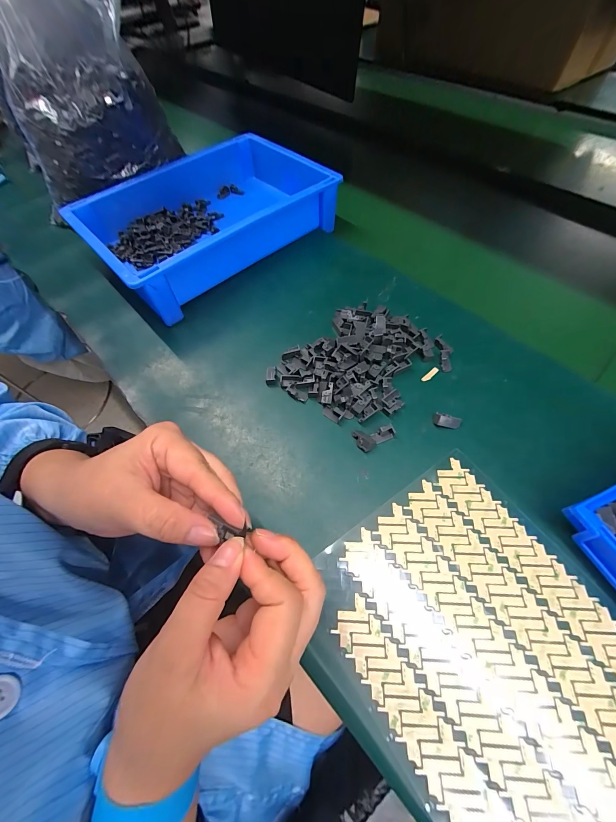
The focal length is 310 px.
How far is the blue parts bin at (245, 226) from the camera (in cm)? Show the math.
Edges: (123, 283), (324, 166)
Real size ≈ 31.9 cm
Size in the image = √((324 - 123)² + (283 - 166)²) = 233 px
Distance = focal length × real size / size in the image = 310 × 31.9 / 233 = 42.4 cm
